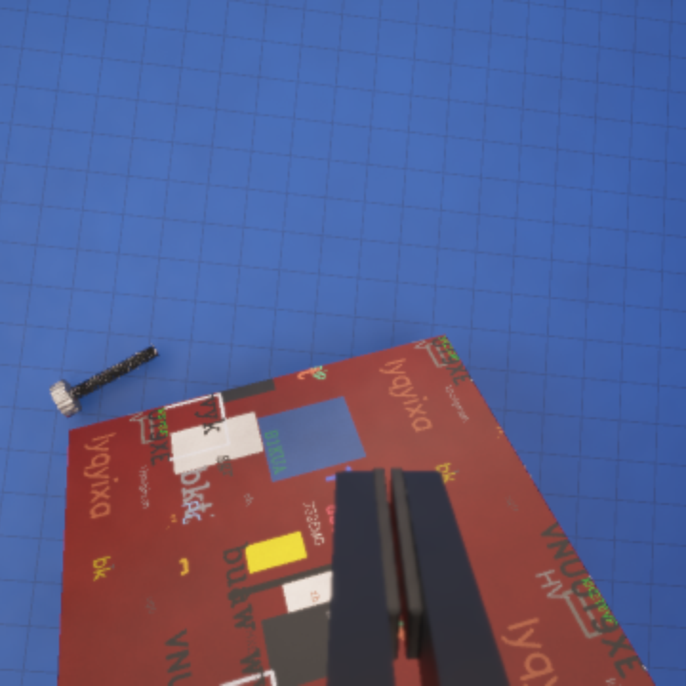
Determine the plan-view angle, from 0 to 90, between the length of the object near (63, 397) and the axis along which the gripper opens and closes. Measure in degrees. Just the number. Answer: 29
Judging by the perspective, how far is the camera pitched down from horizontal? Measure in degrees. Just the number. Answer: 81
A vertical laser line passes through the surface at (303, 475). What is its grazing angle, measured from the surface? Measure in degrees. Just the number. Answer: 45
